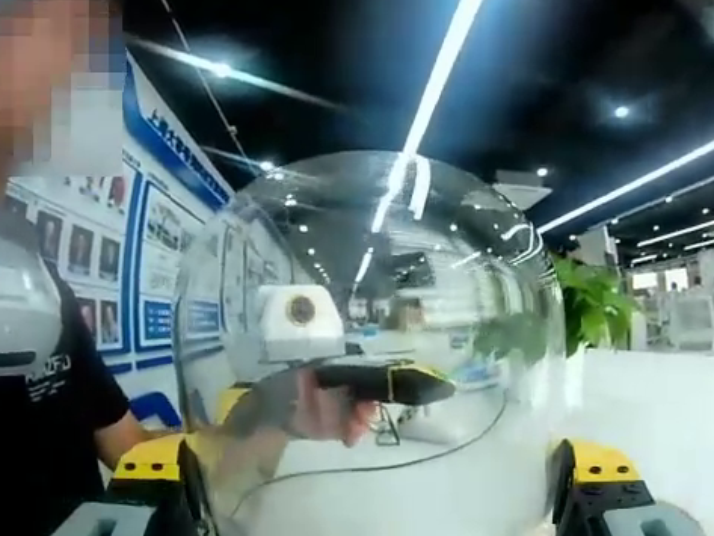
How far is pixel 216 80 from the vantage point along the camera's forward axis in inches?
86.78

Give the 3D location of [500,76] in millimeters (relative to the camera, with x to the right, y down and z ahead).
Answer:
(1171, -1650, 2144)

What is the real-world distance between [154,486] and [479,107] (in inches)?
126.45

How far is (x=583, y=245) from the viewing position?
12.641ft

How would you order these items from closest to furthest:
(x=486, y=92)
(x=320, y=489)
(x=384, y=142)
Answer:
(x=320, y=489) → (x=486, y=92) → (x=384, y=142)

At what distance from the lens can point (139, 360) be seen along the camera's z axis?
1558 mm

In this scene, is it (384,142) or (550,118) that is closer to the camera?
(550,118)

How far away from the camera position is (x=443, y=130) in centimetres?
299.1

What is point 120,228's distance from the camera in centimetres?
145.9

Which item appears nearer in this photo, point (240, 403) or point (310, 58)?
point (240, 403)

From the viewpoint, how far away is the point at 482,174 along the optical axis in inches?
143.97

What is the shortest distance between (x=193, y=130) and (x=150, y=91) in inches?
31.31

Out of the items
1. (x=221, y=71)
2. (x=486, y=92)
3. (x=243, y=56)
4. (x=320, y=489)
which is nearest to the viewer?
(x=320, y=489)

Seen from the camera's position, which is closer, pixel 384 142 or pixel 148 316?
pixel 148 316

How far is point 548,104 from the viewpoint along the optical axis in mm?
2302

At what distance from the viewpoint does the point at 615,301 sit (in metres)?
0.435

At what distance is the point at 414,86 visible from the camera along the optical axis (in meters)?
2.369

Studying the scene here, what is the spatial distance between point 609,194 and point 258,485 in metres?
4.944

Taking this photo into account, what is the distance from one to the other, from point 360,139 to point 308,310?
3365 millimetres

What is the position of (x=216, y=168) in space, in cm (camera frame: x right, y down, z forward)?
(-150.3, -107.8, 306.7)

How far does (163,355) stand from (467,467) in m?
2.320

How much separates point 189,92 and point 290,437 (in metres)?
2.874

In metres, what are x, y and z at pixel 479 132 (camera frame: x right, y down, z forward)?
(1.242, -1.435, 2.933)
